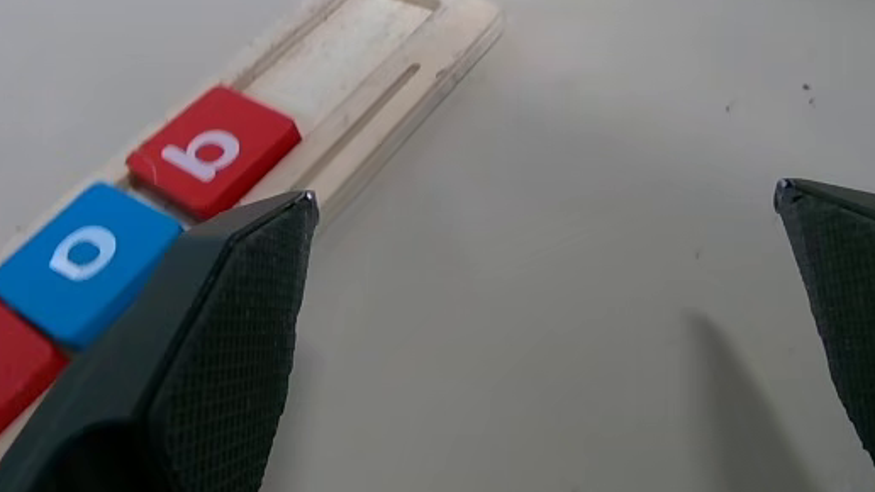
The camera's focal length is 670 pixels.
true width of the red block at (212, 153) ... 1.2 inches
